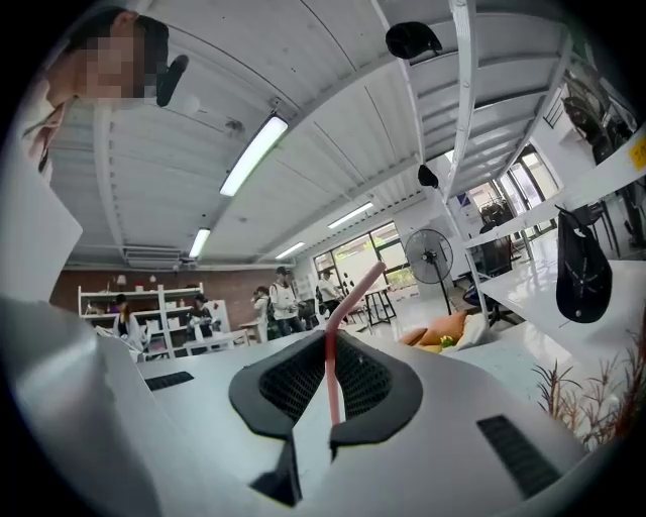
1. Compute the depth of point (414, 257) in camera coordinates. (in m)
roughly 2.08 m
2. Kindly provide the distance between point (414, 257) and point (238, 277). (in m)
roughly 5.05 m
3. Does the camera see point (388, 154) from a shorter distance than point (238, 277)? Answer yes or no.
yes
4. How far apart are point (418, 162) and point (335, 207) in real space, point to point in m?
roughly 1.95 m
5. Range to point (207, 218) in m?
roughly 2.49 m
